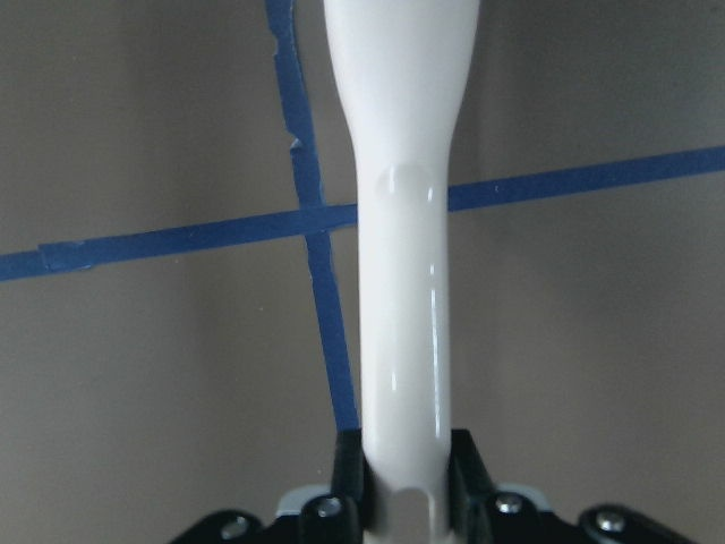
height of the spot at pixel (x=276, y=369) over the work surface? It's 0.0 centimetres up.
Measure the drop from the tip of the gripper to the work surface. The tips are 6.4 centimetres up.
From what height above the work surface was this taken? The camera is at 19.8 centimetres.
